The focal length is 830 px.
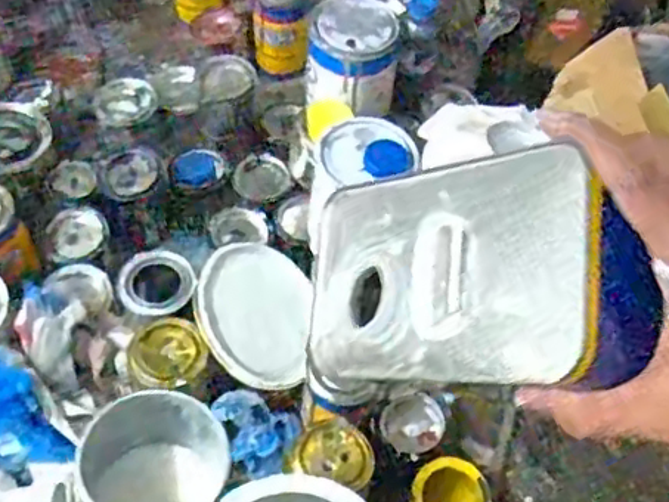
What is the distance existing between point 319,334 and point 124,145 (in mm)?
571

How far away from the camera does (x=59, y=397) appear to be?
741 millimetres

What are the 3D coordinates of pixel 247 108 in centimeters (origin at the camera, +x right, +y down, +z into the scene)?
(-10.0, -16.3, 94.6)

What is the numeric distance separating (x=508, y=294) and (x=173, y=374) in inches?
18.35

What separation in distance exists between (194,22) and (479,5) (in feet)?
1.264

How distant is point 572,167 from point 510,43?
66.2 centimetres

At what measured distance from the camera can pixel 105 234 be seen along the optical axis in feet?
3.003

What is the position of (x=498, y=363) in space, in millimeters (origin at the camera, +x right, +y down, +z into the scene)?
(70, 48, 356)

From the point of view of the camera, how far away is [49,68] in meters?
1.063

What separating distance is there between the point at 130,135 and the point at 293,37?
242 millimetres

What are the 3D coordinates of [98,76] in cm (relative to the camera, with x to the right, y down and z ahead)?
(-31.2, -23.1, 109.2)

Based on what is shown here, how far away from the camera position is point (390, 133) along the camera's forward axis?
2.738 feet

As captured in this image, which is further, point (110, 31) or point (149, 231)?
point (110, 31)

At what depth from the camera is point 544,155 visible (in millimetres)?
359

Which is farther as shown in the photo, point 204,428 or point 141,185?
point 141,185

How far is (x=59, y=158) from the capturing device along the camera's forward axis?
0.931 meters

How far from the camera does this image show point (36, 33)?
1056mm

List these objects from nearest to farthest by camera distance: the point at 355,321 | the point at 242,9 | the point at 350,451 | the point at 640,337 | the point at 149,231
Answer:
the point at 640,337 < the point at 355,321 < the point at 350,451 < the point at 149,231 < the point at 242,9

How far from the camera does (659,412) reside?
349mm

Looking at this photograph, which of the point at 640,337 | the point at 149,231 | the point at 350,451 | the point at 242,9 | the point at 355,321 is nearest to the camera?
the point at 640,337

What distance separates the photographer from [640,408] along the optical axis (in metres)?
0.352

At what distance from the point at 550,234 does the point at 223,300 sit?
19.78 inches

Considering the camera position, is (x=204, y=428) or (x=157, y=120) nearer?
(x=204, y=428)
